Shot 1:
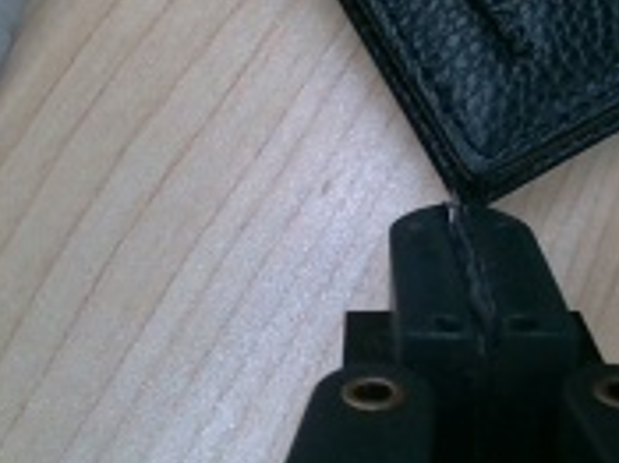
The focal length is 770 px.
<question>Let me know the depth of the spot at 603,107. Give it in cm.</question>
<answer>10.6 cm</answer>
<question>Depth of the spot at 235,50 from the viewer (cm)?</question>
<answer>12.9 cm</answer>
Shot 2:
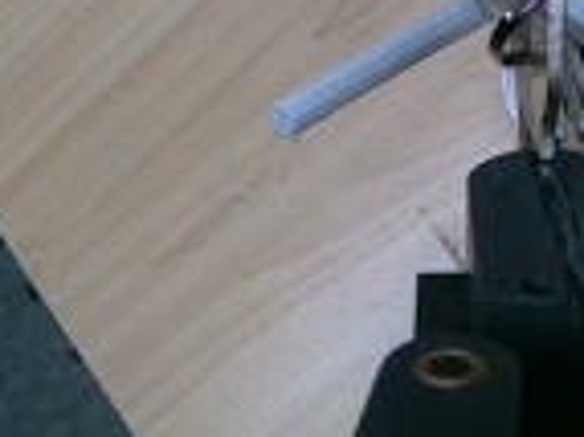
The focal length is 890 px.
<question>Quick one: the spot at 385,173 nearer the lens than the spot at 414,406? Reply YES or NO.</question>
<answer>NO</answer>
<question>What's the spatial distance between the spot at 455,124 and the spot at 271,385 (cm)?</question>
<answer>12.2 cm</answer>
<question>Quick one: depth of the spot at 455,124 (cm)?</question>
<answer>32.2 cm</answer>
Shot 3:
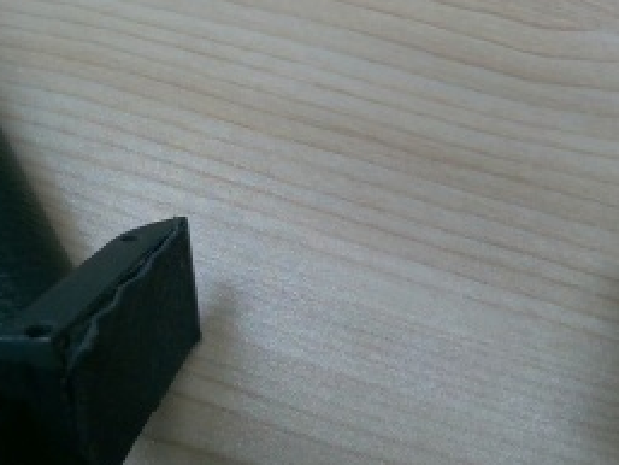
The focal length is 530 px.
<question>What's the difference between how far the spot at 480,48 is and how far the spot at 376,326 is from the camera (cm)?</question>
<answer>2.6 cm</answer>
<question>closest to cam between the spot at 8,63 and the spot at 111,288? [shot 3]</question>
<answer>the spot at 111,288</answer>
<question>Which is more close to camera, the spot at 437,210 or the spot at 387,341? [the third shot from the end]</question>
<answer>the spot at 387,341</answer>
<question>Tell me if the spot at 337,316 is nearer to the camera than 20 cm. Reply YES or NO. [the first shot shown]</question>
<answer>YES</answer>
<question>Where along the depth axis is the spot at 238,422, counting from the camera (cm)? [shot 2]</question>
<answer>35.5 cm</answer>
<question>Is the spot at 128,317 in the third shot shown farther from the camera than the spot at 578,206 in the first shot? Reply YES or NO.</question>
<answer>NO</answer>
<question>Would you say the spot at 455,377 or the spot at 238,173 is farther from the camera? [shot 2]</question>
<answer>the spot at 238,173</answer>
